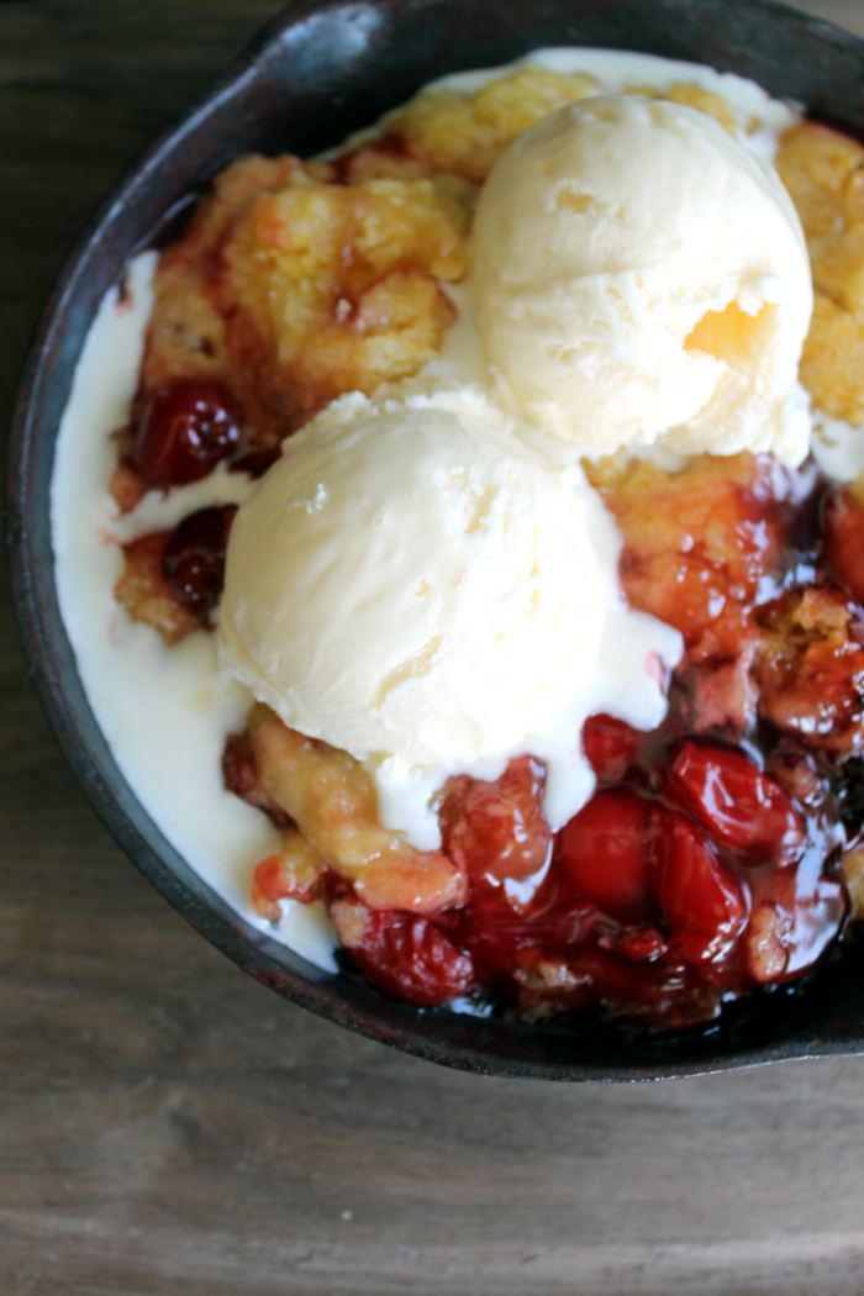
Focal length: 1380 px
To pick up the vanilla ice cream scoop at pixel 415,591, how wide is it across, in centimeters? It's about 5.2 centimeters across.
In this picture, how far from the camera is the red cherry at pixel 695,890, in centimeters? That's 19.0 centimeters.
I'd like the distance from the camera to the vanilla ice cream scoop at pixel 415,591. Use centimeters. 18.0 centimeters or so.
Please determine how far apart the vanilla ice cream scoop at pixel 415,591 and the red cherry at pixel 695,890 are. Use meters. Best guess: 0.057 meters.
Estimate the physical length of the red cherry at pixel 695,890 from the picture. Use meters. It's about 0.023 meters long.
